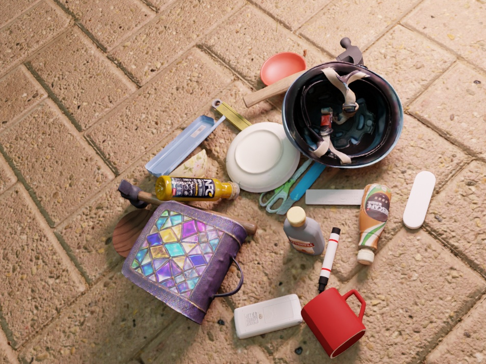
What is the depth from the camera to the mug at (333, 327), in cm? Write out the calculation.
Opposite edges: (321, 292), (356, 342)
Actual span across the view: about 11.5 cm
Span in pixels = sqrt((356 - 321)^2 + (342 - 292)^2) = 61 px
Focal length: about 470 px
Depth = focal length * actual span / span in pixels = 470 * 11.5 / 61 = 88.6 cm
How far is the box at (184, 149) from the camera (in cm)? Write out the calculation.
Opposite edges: (156, 176), (222, 116)
Actual span across the view: about 21.5 cm
Span in pixels = sqrt((222 - 156)^2 + (176 - 116)^2) = 89 px
Depth = focal length * actual span / span in pixels = 470 * 21.5 / 89 = 113.5 cm
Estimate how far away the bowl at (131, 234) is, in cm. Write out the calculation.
Opposite edges: (145, 208), (118, 254)
Actual span across the view: about 12.1 cm
Span in pixels = sqrt((145 - 118)^2 + (254 - 208)^2) = 53 px
Depth = focal length * actual span / span in pixels = 470 * 12.1 / 53 = 107.3 cm
